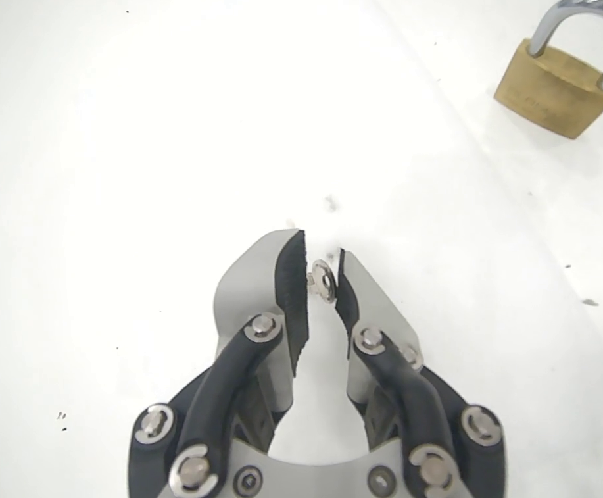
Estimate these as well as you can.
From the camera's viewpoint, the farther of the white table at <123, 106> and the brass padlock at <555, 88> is the white table.
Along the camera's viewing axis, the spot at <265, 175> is 17.9cm out.
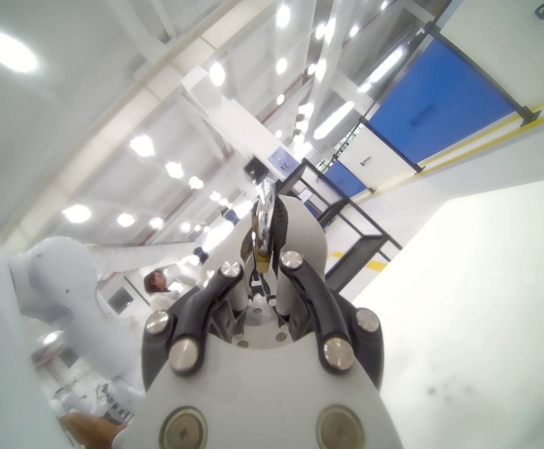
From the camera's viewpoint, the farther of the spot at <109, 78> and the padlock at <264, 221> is the spot at <109, 78>.
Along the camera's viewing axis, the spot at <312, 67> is 395.0cm out.
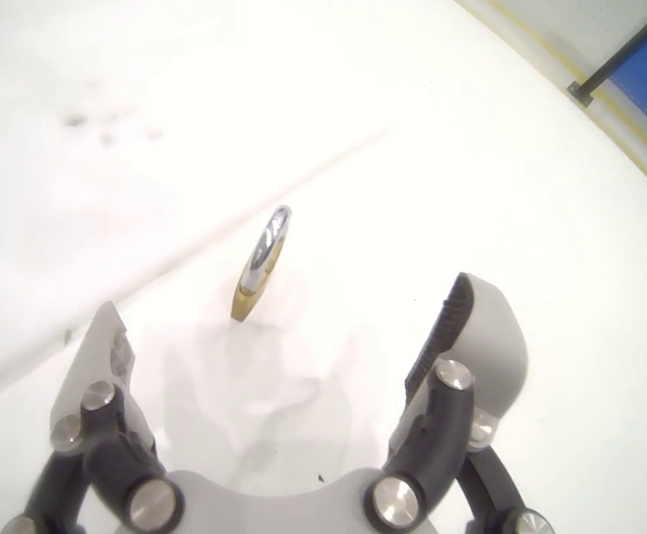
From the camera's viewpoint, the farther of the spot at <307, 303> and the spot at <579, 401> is the spot at <579, 401>.
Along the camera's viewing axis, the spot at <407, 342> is 19.4cm out.
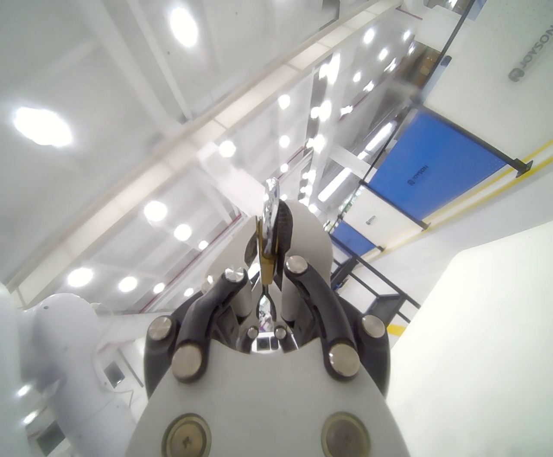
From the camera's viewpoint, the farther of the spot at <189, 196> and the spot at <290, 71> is the spot at <189, 196>.
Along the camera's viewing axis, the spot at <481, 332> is 32.2cm out.
